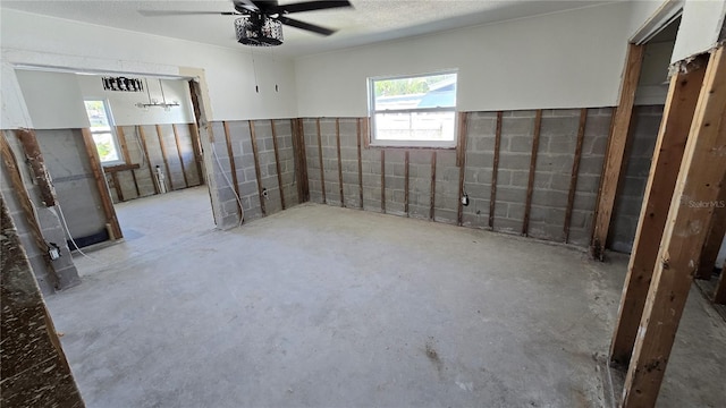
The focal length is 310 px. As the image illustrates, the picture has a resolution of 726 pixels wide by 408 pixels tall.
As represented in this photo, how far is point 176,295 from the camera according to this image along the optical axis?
2916 millimetres

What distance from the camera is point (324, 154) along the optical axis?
5.39m

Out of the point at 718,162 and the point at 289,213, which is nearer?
the point at 718,162

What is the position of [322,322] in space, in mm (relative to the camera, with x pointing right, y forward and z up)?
(-325, 2463, -956)

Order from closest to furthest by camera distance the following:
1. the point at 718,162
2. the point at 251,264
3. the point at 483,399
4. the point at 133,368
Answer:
the point at 718,162, the point at 483,399, the point at 133,368, the point at 251,264

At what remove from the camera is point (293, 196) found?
5652mm

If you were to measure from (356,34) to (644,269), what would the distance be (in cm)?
362

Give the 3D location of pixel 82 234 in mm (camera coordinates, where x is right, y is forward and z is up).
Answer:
(-3742, 4070, -401)

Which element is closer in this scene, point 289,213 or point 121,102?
point 289,213

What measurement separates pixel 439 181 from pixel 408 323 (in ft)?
8.05

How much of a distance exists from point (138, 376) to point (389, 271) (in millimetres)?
2164

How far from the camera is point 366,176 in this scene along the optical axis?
504 cm

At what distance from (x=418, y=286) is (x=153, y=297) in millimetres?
2508

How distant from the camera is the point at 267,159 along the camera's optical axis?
505 cm

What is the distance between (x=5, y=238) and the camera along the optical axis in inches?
23.5

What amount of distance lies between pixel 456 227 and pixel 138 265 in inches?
158

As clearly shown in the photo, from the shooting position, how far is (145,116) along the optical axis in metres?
6.94

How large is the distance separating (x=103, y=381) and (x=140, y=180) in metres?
6.20

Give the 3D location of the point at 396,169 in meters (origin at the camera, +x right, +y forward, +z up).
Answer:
(0.52, 4.71, 0.53)

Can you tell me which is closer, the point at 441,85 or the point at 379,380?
the point at 379,380

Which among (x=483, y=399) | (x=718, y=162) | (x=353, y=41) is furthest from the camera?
(x=353, y=41)

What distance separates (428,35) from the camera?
12.9ft

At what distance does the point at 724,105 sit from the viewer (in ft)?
3.59
